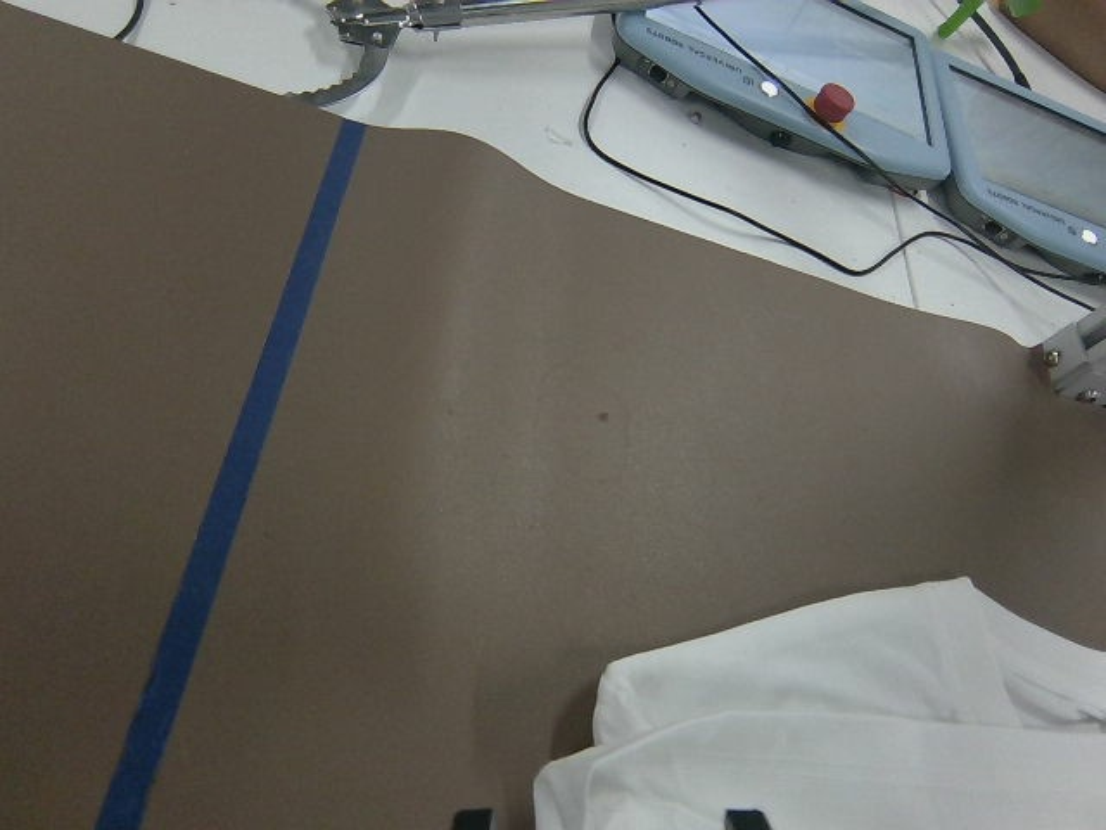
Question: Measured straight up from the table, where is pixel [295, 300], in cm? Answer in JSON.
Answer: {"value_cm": 0.0}

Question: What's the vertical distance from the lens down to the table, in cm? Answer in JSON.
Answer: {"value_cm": 24.3}

